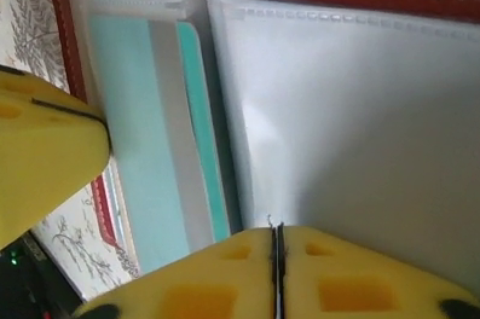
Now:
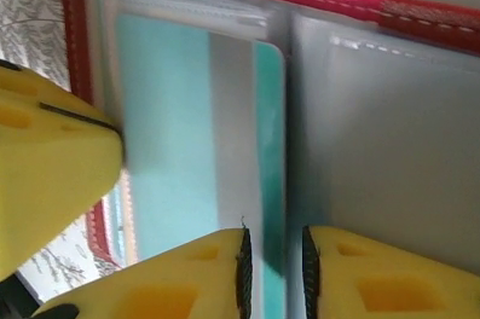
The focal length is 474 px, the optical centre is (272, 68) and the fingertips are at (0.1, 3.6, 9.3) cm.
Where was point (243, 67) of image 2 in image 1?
[173, 47]
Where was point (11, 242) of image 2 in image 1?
[5, 216]
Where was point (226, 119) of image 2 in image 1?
[170, 97]
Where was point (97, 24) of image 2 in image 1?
[79, 28]
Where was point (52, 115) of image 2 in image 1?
[42, 108]
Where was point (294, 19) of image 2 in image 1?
out of view
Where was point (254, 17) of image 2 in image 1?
[176, 1]
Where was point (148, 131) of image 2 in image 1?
[121, 118]
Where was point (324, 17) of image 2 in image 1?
out of view
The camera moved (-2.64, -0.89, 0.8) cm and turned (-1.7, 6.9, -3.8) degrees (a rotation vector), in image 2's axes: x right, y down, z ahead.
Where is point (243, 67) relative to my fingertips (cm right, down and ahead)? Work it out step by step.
Match in image 1: (173, 47)
Lens distortion: small
Without the rotation = (173, 47) rotated by (1.7, -6.9, 3.8) degrees = (114, 23)
Disparity in x = 114 - 243 = -129 px
Pixels from centre = 114 - 272 = -158 px
Depth = (focal length * move right - pixels from centre * move ahead) / disparity = (474 * (-2.64) - (-158) * 0.8) / (-129) = (-1251.36 - (-126.4)) / (-129) = -1124.96 / (-129) = 8.7 cm
Right of the camera = (x - centre x) * depth / focal length = (243 - 272) * 8.7 / 474 = -0.5 cm
Down from the camera = (y - centre y) * depth / focal length = (67 - 68) * 8.7 / 474 = 0.0 cm
Offset = (right, down, depth) - fingertips = (-0.5, 0.0, 8.7) - (0.1, 3.6, 9.3) = (-0.6, -3.6, -0.6) cm
Would closing now pinch that exact spot? no
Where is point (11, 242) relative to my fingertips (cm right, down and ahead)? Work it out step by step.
Match in image 1: (5, 216)
Lens distortion: small
Without the rotation = (5, 216) rotated by (1.7, -6.9, 3.8) degrees = (-83, 191)
Disparity in x = -83 - 11 = -94 px
Pixels from centre = -83 - 272 = -355 px
Depth = (focal length * move right - pixels from centre * move ahead) / disparity = (474 * (-2.64) - (-355) * 0.8) / (-94) = (-1251.36 - (-284)) / (-94) = -967.36 / (-94) = 10.3 cm
Right of the camera = (x - centre x) * depth / focal length = (11 - 272) * 10.3 / 474 = -5.7 cm
Down from the camera = (y - centre y) * depth / focal length = (242 - 68) * 10.3 / 474 = 3.8 cm
Offset = (right, down, depth) - fingertips = (-5.7, 3.8, 10.3) - (0.1, 3.6, 9.3) = (-5.8, 0.2, 1.0) cm
Would closing now pinch that exact spot? no
